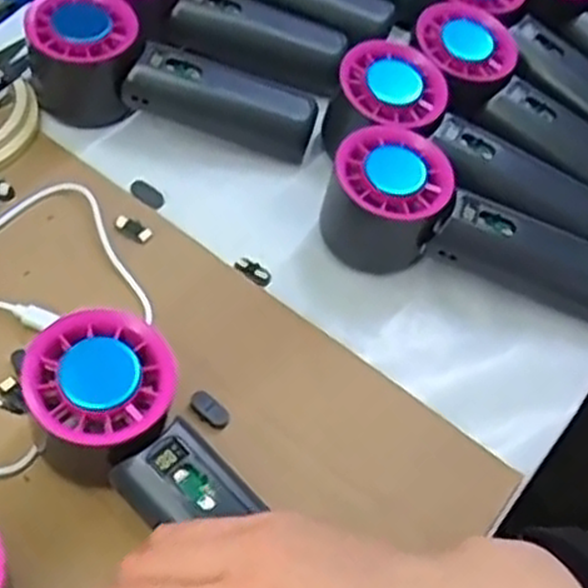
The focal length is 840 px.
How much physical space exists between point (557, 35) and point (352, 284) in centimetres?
20.0

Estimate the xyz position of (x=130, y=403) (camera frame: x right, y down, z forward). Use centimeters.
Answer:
(-6.2, 4.2, 31.9)

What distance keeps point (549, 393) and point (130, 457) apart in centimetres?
20.4

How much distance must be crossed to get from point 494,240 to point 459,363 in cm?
6.3

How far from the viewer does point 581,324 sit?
42.3 centimetres

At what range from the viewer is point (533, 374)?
0.41m

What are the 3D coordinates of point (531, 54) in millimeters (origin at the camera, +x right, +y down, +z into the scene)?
(137, -139, 490)

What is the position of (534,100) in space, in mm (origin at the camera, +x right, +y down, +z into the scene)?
(132, -106, 463)

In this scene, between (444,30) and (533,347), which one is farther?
(444,30)

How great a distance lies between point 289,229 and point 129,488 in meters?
0.17

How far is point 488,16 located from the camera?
18.70 inches

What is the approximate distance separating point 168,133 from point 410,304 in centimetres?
15.3

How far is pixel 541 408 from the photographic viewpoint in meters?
0.40

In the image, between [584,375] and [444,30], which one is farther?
[444,30]

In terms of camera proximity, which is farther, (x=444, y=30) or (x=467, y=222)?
(x=444, y=30)

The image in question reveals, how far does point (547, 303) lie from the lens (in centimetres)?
42.3

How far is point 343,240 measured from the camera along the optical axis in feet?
1.42

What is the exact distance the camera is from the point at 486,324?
42.6 centimetres

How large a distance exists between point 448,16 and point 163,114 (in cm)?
16.9

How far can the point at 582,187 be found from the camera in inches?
17.32

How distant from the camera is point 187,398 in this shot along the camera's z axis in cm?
37.7
